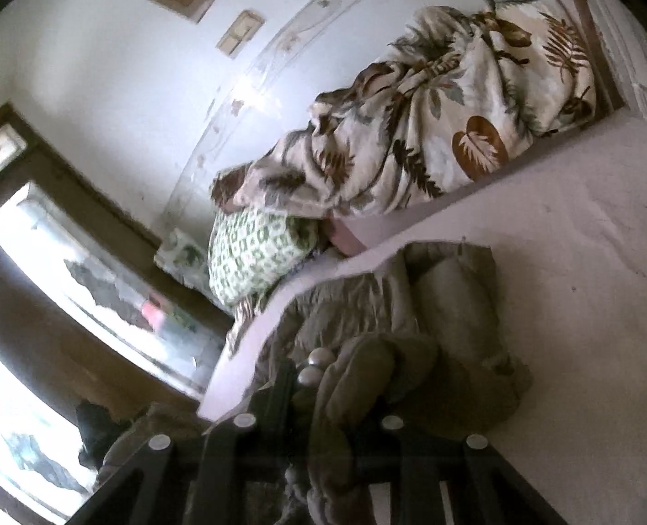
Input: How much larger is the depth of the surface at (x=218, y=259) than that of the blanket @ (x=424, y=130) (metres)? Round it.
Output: Approximately 0.41 m
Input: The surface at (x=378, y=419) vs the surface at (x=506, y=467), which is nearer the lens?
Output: The surface at (x=506, y=467)
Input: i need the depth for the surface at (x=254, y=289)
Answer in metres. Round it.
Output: Approximately 0.89 m
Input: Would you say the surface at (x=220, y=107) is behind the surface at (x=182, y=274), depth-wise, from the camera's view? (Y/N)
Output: N
